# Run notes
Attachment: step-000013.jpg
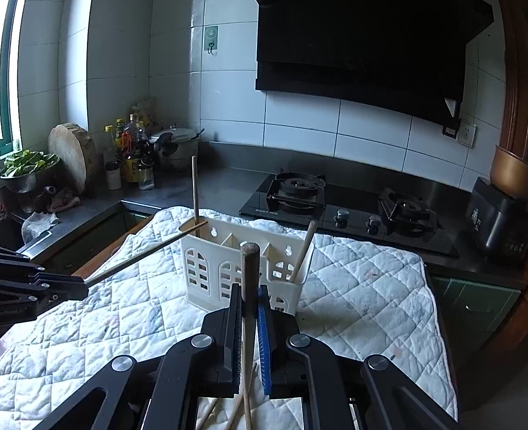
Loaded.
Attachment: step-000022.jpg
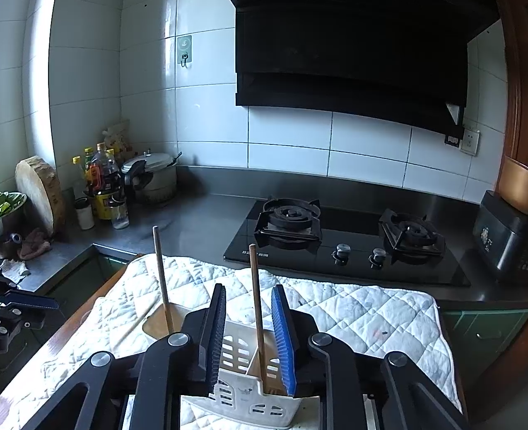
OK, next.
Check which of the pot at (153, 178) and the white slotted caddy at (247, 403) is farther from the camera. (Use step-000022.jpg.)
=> Farther: the pot
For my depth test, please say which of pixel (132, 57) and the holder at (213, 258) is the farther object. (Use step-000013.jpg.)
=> Pixel (132, 57) is more distant.
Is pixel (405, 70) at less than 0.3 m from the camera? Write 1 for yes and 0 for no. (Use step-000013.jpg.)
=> 0
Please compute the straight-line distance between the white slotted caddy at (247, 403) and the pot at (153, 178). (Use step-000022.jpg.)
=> It comes to 0.881 m.
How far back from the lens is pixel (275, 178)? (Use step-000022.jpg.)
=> Close to 1.036 m.
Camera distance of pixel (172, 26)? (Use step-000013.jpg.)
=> Close to 1.000 m.
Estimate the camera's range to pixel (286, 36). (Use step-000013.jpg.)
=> Somewhere near 0.849 m.
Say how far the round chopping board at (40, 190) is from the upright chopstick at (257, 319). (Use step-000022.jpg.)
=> The distance is about 0.816 m.
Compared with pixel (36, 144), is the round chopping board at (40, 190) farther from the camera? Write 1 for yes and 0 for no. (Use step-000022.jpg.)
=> 0
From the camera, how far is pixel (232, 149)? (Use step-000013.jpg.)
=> The camera is 1.192 m from pixel (232, 149).
